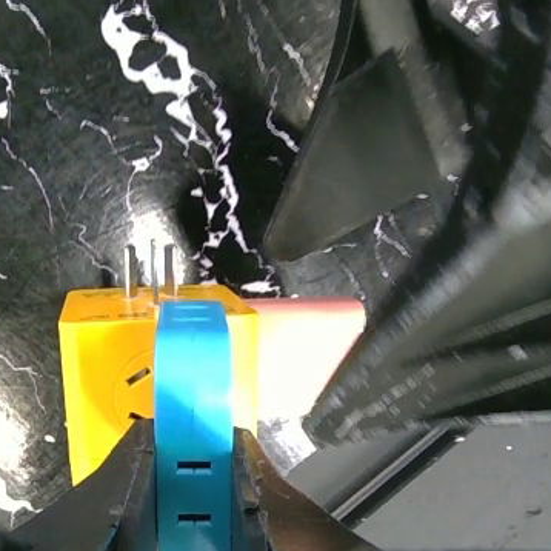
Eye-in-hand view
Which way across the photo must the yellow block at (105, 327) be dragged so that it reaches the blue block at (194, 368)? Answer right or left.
Right
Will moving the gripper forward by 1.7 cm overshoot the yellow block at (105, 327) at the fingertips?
No
